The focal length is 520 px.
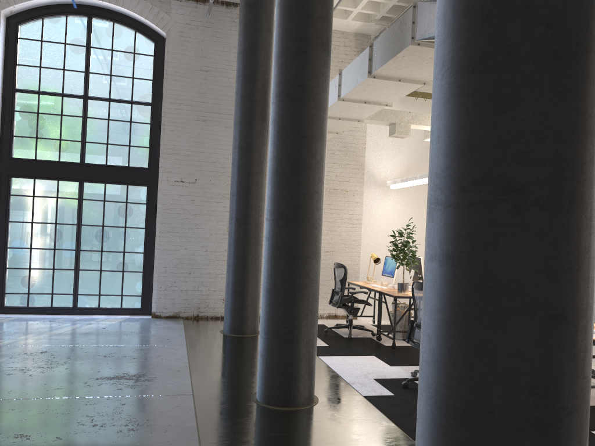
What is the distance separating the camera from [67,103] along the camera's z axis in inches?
335

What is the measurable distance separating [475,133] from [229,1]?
8.28m

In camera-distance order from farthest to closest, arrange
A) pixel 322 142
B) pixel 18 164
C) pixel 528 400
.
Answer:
pixel 18 164 → pixel 322 142 → pixel 528 400

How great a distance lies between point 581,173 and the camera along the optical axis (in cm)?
149

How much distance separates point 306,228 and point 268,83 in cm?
385

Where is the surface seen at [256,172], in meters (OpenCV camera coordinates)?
(-0.60, -0.85, 7.51)

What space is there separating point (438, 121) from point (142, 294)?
784cm

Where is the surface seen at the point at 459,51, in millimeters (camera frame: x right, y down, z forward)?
(502, -558, 1600)

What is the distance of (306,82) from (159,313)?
5.42m

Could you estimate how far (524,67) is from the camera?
4.85 ft

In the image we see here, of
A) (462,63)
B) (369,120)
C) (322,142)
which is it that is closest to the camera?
(462,63)

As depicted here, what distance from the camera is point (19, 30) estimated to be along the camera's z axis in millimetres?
8319

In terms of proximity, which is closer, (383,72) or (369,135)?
(383,72)

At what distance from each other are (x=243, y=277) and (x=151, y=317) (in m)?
2.10

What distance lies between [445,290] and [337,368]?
4479mm

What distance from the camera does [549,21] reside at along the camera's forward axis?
1.47m

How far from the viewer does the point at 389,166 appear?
9.53 metres

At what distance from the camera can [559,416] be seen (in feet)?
4.83

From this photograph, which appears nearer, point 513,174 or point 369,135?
point 513,174

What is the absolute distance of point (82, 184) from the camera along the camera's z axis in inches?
336

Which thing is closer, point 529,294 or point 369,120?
point 529,294

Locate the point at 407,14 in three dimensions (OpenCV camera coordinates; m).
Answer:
(0.86, -1.69, 4.03)

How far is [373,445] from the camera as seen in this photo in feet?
12.3
